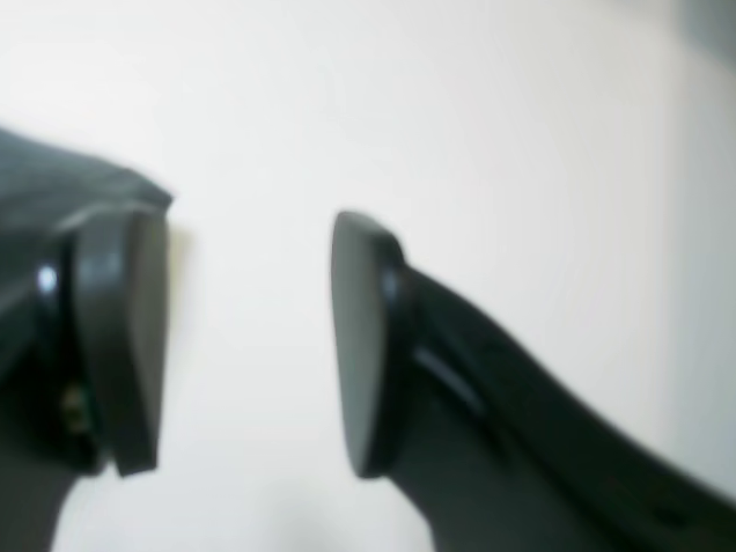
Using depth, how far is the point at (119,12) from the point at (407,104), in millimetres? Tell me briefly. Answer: ~139 mm
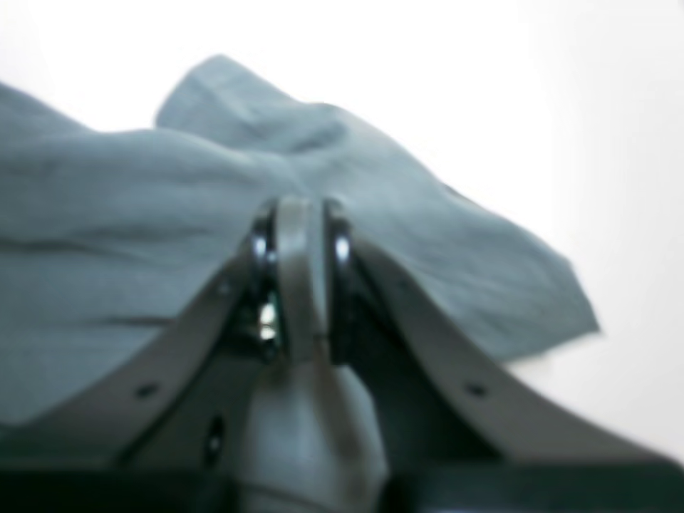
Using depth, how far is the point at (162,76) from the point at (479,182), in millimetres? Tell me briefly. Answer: ~166 mm
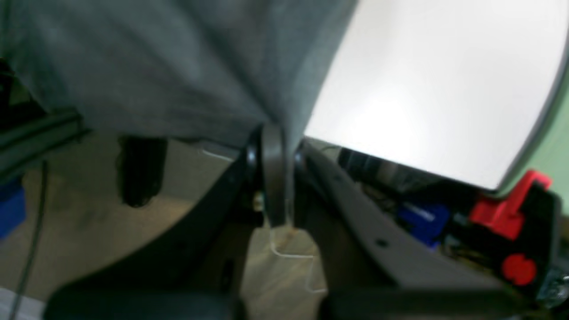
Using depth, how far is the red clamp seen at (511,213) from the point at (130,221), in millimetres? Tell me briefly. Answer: ~1046 mm
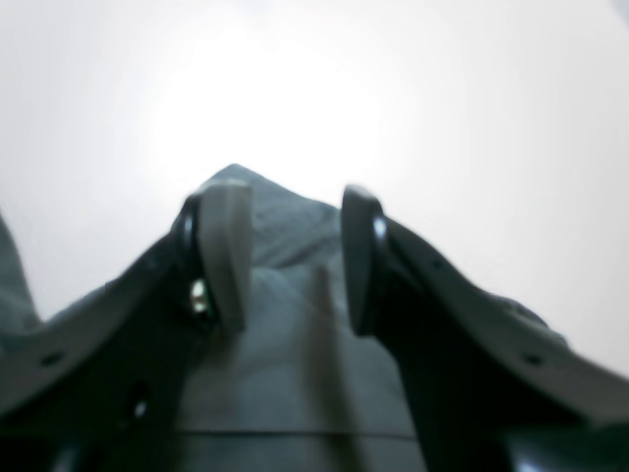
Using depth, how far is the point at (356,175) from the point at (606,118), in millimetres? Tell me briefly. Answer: ~192 mm
